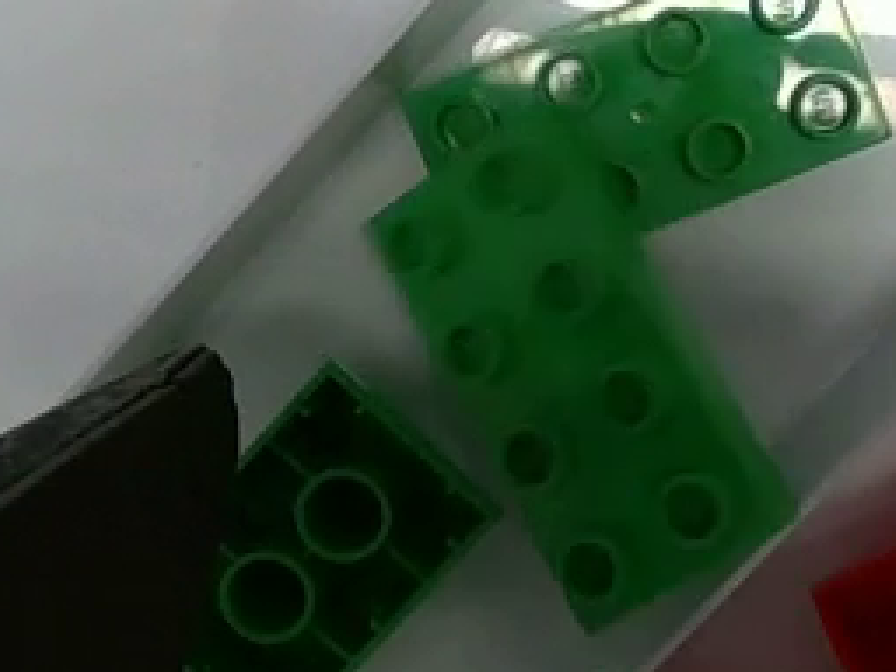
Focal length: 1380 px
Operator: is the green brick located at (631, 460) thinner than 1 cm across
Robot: no
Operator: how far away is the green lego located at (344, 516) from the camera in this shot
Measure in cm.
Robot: approximately 19.3 cm
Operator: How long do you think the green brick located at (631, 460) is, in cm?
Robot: approximately 6.5 cm
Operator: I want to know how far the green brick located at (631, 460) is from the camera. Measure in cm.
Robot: approximately 18.3 cm
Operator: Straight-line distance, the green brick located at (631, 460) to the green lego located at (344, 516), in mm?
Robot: approximately 43 mm
